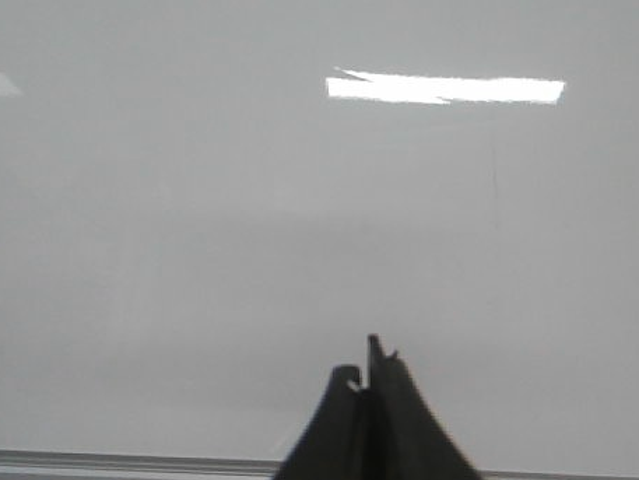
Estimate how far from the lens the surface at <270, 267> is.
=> I'd estimate 359 millimeters.
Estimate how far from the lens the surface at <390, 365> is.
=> I'd estimate 110 millimeters.
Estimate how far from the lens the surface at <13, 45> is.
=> I'd estimate 352 millimeters.
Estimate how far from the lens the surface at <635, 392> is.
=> I'd estimate 365 millimeters.
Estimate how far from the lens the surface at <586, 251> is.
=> I'd estimate 347 millimeters.
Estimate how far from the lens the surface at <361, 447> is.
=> I'd estimate 87 millimeters.
